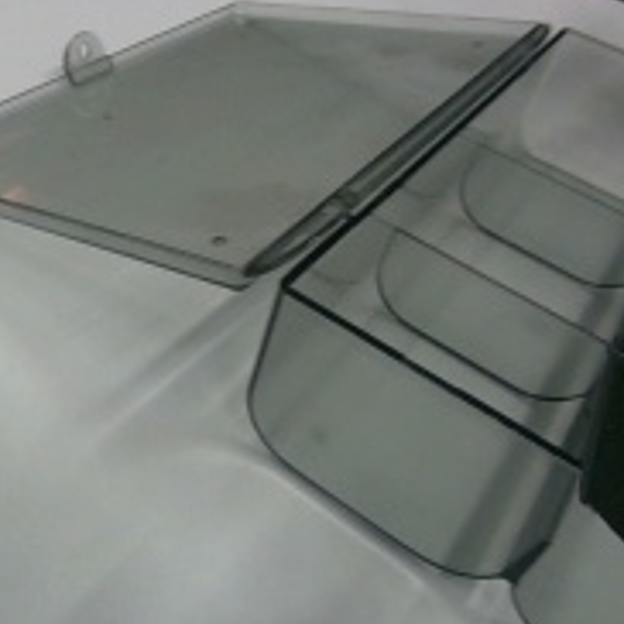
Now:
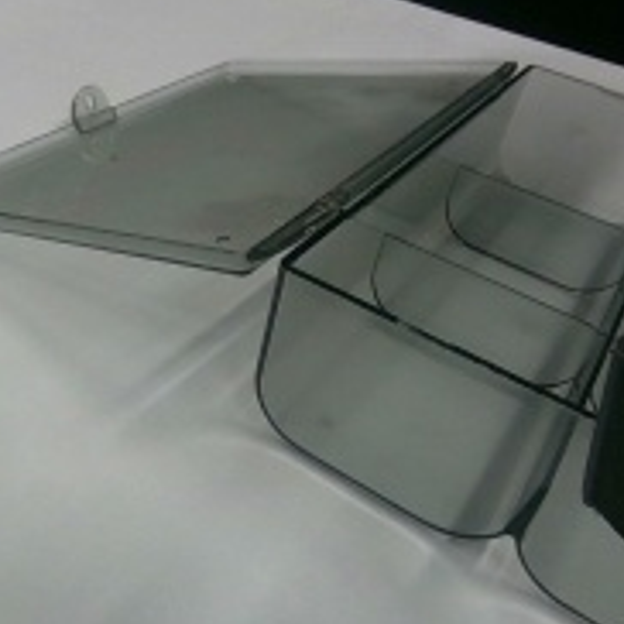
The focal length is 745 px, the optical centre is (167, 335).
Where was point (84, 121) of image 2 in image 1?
[77, 73]
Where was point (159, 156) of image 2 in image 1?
[157, 115]
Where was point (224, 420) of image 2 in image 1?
[212, 429]
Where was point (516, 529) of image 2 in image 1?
[511, 575]
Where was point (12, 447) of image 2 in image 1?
out of view
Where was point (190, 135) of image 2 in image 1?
[192, 90]
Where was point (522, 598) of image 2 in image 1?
out of view
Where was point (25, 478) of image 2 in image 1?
out of view
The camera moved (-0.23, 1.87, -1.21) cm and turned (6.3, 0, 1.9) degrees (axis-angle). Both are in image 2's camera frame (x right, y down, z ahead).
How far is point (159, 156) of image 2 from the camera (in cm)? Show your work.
Match in image 1: (157, 115)
Lens distortion: small
Corrected for the turn = (157, 115) rotated by (-6.3, 0, -1.9) degrees = (151, 202)
Parallax in y = 202 - 156 = 46 px
Pixels from centre = 202 - 335 = -133 px
Depth = (focal length · move down - pixels from centre · move ahead) / parallax = (745 · 1.87 - (-133) · (-1.21)) / 46 = (1393.15 - 160.93) / 46 = 1232.22 / 46 = 26.8 cm
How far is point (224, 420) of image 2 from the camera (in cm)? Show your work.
Match in image 1: (212, 429)
Lens distortion: small
Corrected for the turn = (212, 429) rotated by (-6.3, 0, -1.9) degrees = (217, 512)
Parallax in y = 512 - 420 = 92 px
Pixels from centre = 512 - 335 = 177 px
Depth = (focal length · move down - pixels from centre · move ahead) / parallax = (745 · 1.87 - 177 · (-1.21)) / 92 = (1393.15 - (-214.17)) / 92 = 1607.32 / 92 = 17.5 cm
